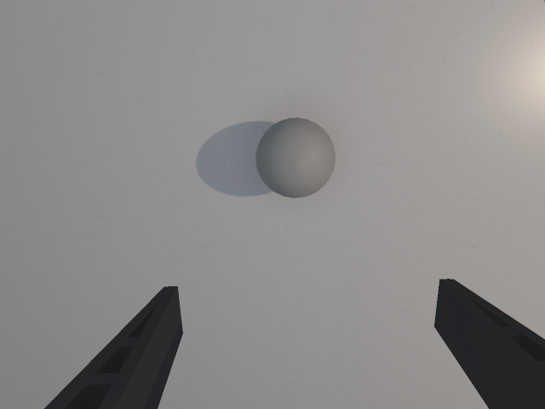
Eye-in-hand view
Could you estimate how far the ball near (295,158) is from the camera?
roughly 27.2 centimetres

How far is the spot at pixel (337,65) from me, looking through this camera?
roughly 31.6 centimetres

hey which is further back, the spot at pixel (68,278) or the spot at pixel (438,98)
the spot at pixel (68,278)

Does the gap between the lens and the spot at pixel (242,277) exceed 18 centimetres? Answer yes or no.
yes

